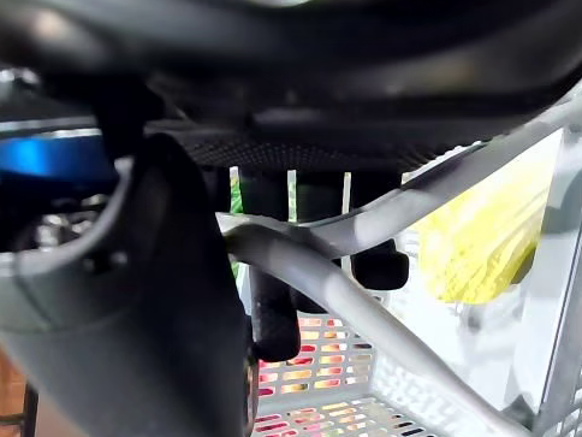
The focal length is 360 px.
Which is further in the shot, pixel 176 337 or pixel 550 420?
pixel 550 420

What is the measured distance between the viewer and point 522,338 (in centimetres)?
13.0

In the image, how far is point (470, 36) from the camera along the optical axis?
0.042 m

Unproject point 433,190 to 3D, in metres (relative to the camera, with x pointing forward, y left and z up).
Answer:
(0.094, -0.038, 0.007)

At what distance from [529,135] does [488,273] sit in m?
0.144

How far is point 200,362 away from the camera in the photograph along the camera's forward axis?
64 mm

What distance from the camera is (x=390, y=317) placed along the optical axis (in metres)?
0.085

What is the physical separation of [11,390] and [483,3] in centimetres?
63.3

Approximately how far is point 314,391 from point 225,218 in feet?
0.846

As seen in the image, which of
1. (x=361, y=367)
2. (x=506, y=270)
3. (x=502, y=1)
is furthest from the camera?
(x=361, y=367)

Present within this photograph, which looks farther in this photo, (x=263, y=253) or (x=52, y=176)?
(x=263, y=253)

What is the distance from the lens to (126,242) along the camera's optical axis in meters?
0.048

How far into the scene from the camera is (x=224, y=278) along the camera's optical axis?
0.069 m

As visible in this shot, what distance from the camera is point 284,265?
0.282 ft

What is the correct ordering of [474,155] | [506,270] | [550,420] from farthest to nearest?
[506,270]
[550,420]
[474,155]

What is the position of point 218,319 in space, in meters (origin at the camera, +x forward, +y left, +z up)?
(0.067, 0.013, -0.018)

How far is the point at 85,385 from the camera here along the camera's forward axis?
0.055 m

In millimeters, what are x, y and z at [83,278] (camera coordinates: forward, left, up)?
(45, 24, -7)

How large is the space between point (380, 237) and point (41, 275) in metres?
0.071

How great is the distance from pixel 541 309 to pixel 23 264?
5.90 inches

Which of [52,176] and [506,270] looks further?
[506,270]

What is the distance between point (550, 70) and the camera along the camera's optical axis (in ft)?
0.161

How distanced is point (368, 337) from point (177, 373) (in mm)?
44
